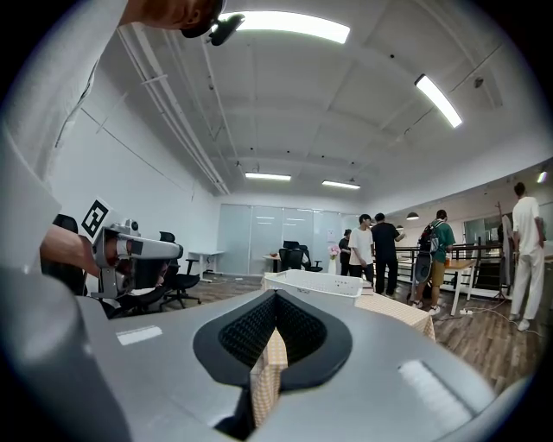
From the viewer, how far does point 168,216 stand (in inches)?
78.86

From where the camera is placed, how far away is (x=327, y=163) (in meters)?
3.546

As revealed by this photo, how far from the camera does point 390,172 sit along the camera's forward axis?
3.132 metres

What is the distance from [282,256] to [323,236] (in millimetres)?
2211

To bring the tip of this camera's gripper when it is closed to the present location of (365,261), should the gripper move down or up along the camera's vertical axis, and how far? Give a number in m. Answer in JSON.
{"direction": "down", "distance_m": 0.601}

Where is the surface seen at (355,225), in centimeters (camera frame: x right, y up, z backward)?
(295.1, -13.5, -444.8)

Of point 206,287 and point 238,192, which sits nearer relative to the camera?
point 206,287

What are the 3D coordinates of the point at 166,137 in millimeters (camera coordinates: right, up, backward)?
(-1991, 1529, -1684)

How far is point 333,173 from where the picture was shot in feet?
13.449

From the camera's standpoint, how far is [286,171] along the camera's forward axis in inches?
163.23

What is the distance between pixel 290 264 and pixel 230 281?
1.711 m

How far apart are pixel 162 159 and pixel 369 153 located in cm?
485.6

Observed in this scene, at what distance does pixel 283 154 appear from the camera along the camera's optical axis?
3446 mm

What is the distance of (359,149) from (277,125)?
2.277 meters

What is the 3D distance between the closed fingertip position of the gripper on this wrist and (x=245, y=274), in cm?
415.9

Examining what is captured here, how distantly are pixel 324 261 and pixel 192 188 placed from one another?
441.3 cm

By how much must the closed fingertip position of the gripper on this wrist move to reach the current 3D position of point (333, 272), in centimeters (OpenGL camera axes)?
(54.9, -42.3, -102.6)

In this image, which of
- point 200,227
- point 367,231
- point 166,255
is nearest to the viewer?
point 166,255

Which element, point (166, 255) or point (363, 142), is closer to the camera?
point (166, 255)

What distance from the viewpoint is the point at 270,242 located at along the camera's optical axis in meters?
4.074

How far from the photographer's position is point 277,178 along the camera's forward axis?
3.205 meters

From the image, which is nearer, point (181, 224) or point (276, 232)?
point (181, 224)

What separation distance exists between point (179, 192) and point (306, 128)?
10.178 feet

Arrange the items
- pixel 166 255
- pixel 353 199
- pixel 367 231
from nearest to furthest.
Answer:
pixel 166 255 → pixel 367 231 → pixel 353 199

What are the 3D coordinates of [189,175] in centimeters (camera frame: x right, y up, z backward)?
(-203.0, 108.8, -262.4)

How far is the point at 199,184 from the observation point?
3.079 metres

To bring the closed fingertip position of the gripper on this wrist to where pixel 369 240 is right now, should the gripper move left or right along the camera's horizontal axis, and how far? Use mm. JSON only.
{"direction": "right", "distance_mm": 1618}
